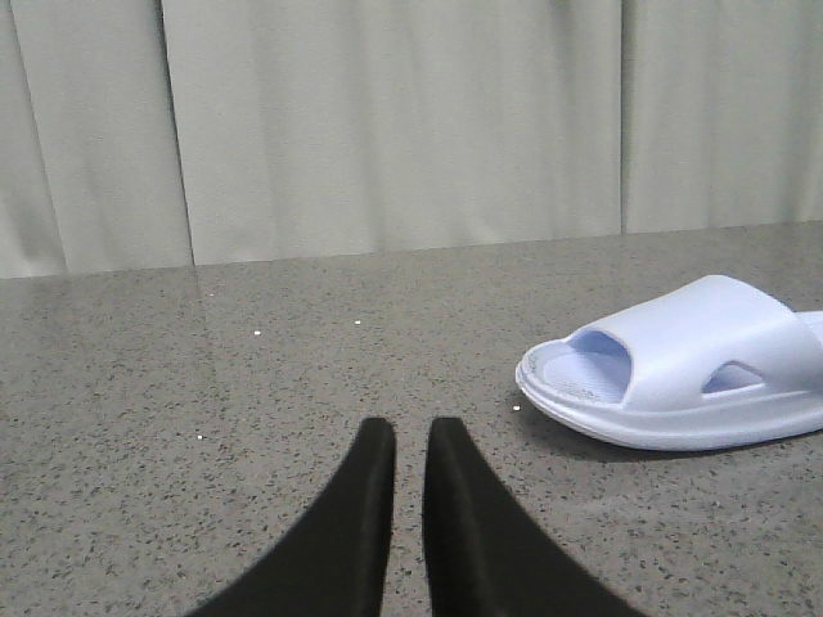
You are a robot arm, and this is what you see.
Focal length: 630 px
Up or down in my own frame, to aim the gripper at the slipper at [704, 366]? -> down
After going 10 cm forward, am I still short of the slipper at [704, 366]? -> yes
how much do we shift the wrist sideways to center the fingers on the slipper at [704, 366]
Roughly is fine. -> 13 cm right
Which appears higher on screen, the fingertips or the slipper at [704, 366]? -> the slipper at [704, 366]
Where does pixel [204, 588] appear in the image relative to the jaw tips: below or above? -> below
